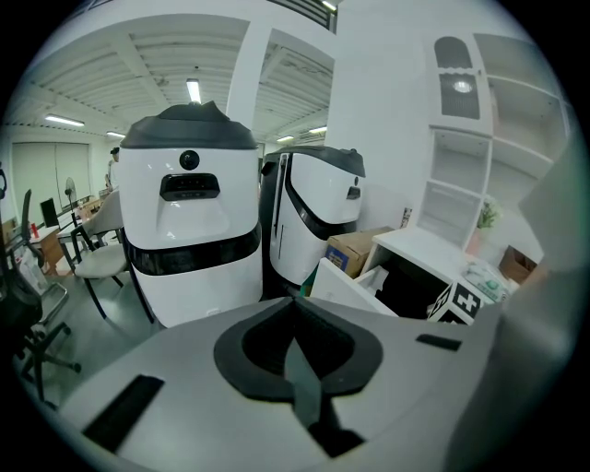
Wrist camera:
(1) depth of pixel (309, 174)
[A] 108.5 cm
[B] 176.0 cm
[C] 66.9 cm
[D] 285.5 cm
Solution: C
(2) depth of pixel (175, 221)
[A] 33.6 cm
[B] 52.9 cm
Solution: A
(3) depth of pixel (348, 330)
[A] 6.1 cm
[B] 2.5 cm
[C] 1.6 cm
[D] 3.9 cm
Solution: A
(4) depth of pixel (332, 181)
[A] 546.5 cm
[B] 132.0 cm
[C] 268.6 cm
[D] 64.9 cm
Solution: D
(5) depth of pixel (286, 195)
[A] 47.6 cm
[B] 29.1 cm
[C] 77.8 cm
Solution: C
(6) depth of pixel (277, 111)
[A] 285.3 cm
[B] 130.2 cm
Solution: A
